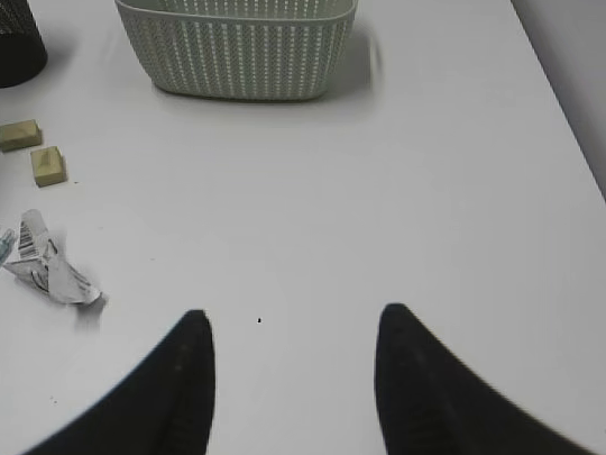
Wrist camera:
fingertip distance (the basket at (222, 41)):
15 inches
the paper at (43, 265) L/R of the fingertips:
left
forward gripper travel left to the paper at (43, 265):
10 inches
